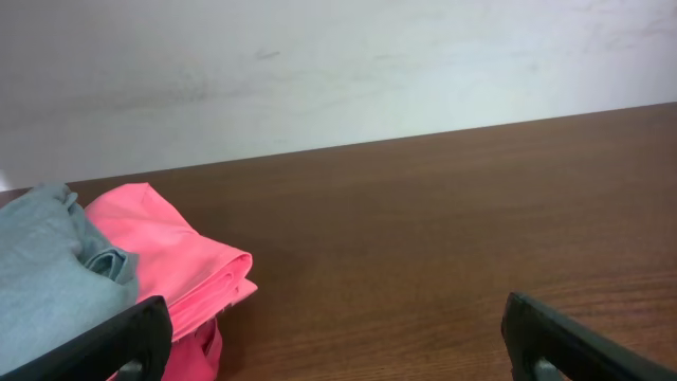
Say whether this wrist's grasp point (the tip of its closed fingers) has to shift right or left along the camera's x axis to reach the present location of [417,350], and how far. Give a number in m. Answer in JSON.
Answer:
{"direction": "right", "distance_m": 0.059}

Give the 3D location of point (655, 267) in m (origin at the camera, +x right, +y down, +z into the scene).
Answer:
(0.283, 0.068, 0.306)

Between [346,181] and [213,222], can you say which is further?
[346,181]

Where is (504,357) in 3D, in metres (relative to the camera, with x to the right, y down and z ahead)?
(0.120, 0.122, 0.250)

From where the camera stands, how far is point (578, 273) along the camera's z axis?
0.31 metres

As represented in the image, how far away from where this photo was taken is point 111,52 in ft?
1.68

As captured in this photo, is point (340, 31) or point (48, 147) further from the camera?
point (48, 147)

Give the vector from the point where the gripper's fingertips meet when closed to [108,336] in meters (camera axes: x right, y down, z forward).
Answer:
(-0.048, -0.003, -0.024)

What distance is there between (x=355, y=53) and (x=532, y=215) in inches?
13.70

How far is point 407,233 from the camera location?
1.270ft

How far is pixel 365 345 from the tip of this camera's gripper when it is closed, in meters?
0.20

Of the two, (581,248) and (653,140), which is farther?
(653,140)

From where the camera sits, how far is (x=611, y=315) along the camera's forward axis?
0.27 metres

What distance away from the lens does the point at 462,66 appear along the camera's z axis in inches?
22.21

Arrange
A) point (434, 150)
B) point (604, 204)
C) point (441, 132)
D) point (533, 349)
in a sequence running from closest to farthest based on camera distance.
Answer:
point (533, 349)
point (604, 204)
point (434, 150)
point (441, 132)

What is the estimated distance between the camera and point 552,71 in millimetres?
579

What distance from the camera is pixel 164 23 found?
49.9 cm

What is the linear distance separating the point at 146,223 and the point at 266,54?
1.097ft

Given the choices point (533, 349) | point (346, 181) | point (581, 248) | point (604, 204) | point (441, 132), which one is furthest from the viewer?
point (441, 132)

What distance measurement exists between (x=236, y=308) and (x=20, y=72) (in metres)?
0.52

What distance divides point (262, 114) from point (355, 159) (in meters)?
0.17

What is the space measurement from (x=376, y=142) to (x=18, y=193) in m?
0.63

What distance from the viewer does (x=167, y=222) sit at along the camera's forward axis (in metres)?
0.33

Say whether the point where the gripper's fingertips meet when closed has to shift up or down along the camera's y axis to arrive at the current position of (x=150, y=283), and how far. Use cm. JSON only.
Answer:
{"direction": "down", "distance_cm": 3.4}

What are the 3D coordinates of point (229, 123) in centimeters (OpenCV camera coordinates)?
(-19.0, -11.5, 58.1)

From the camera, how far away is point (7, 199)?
57.5 cm

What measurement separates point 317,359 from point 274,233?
18.0 cm
